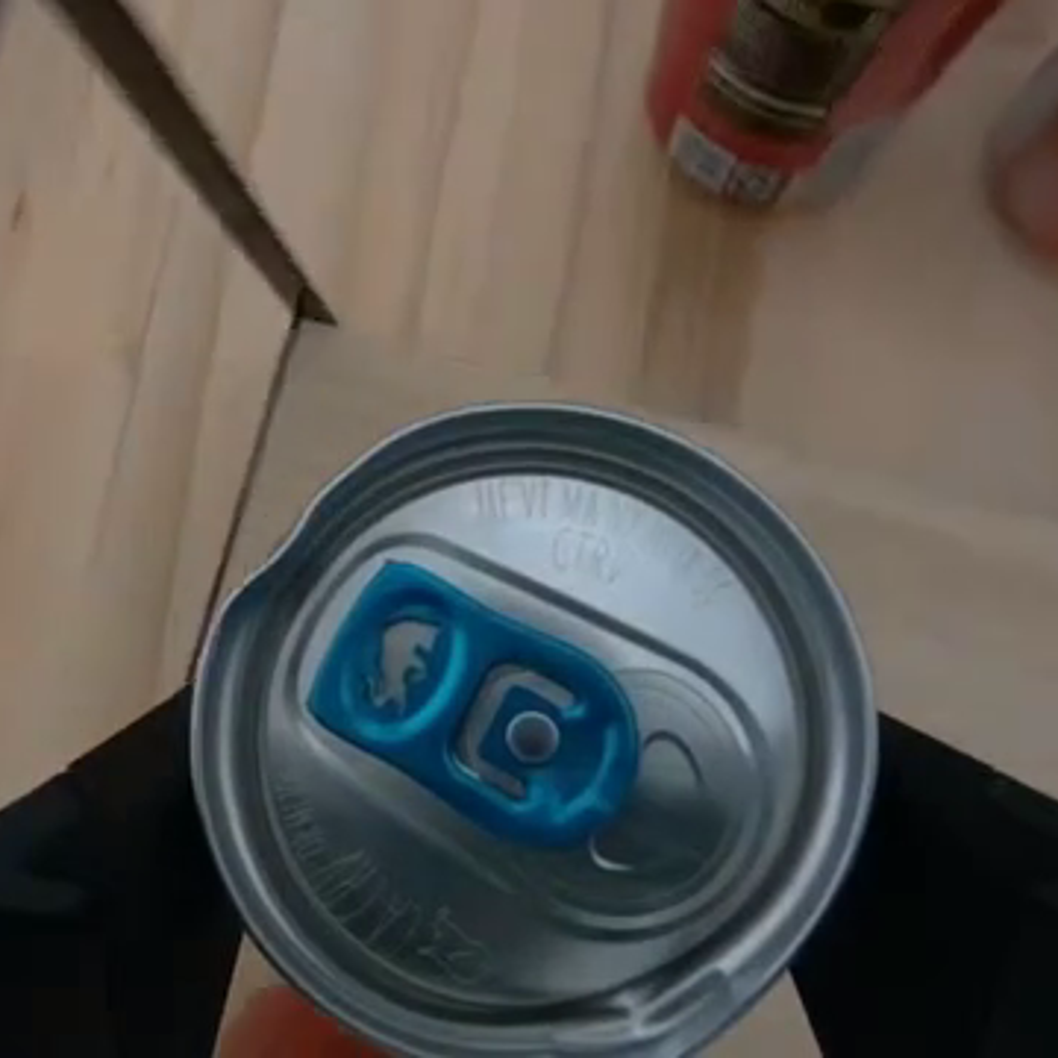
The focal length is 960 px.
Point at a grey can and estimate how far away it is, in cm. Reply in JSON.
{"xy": [536, 724], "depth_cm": 7.8}
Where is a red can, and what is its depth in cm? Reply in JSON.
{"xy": [792, 77], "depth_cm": 19.3}
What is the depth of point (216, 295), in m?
0.27
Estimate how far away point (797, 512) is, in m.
0.21
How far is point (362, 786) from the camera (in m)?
0.08
